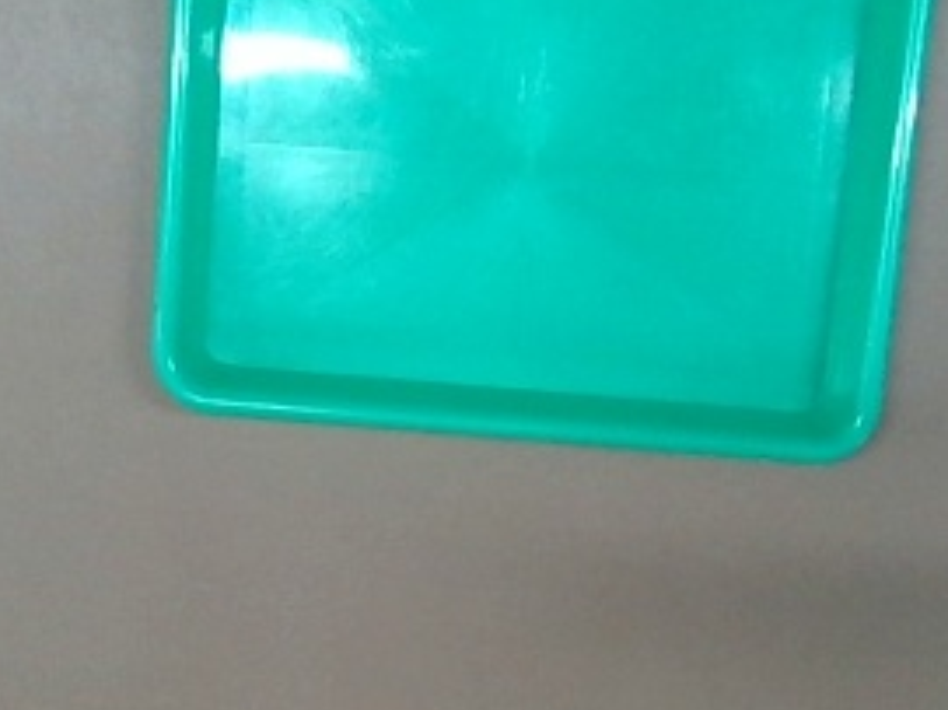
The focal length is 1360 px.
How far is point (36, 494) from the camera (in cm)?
66.1
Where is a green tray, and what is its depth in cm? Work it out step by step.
Pixel: (540, 155)
Edge pixels: (169, 125), (908, 186)
Apparent size = sqrt((908 - 169)**2 + (186 - 125)**2) = 742 px
True size ~ 33.6 cm
Depth = focal length * true size / apparent size = 1360 * 33.6 / 742 = 61.6 cm
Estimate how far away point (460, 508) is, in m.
0.66
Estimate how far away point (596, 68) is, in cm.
62.5
